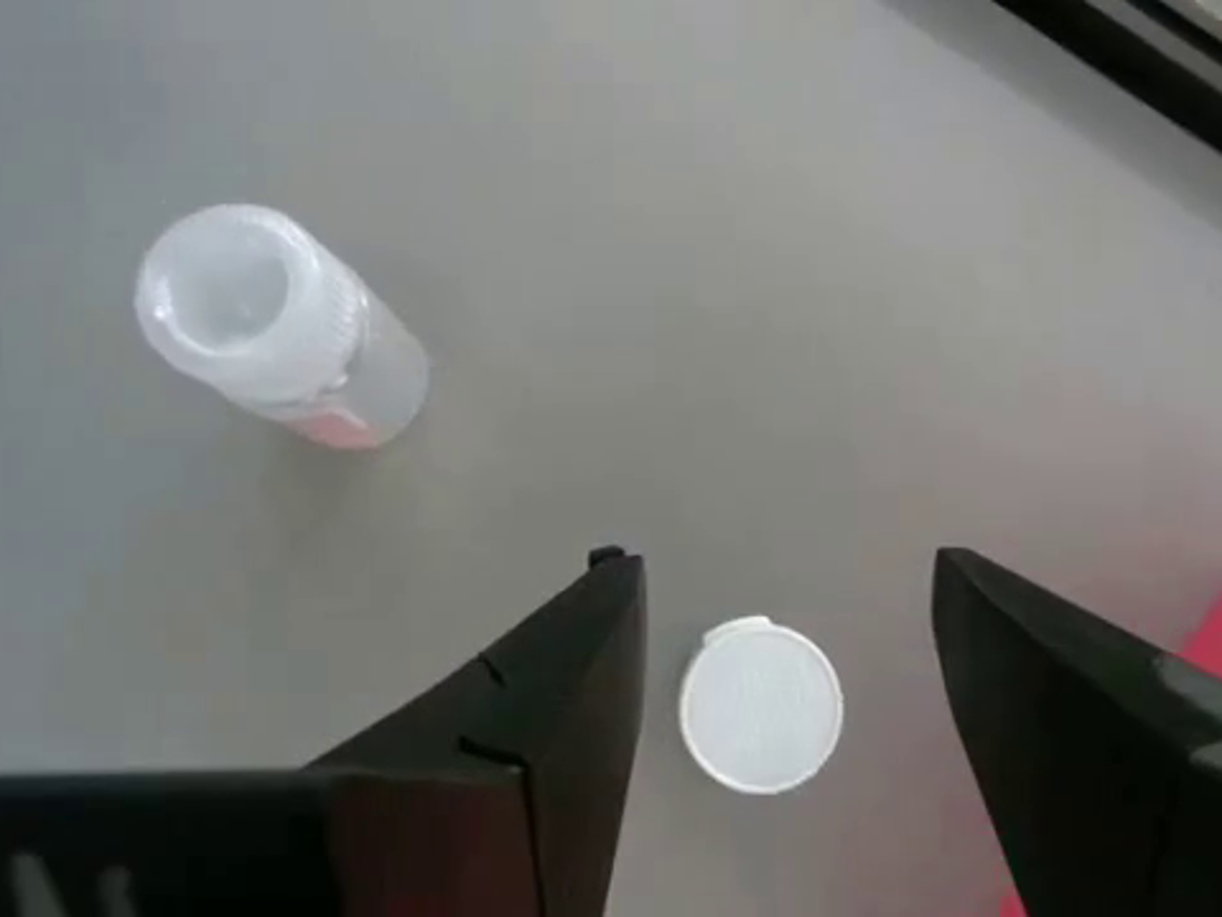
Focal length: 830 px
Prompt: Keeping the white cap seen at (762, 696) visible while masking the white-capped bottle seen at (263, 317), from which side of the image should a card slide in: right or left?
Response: Left.

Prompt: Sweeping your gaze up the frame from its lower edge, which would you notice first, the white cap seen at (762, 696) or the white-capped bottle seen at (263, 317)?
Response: The white cap.

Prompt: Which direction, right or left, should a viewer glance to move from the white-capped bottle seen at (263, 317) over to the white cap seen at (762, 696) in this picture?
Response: Right.

